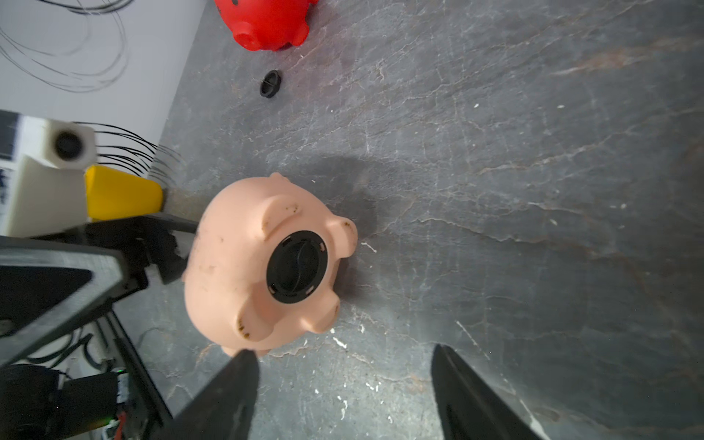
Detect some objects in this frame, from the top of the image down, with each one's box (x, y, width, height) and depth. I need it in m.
red piggy bank: [214, 0, 104, 51]; 0.272 m
black plastic cap: [260, 70, 22, 28]; 0.325 m
black plastic cap: [266, 231, 62, 73]; 0.148 m

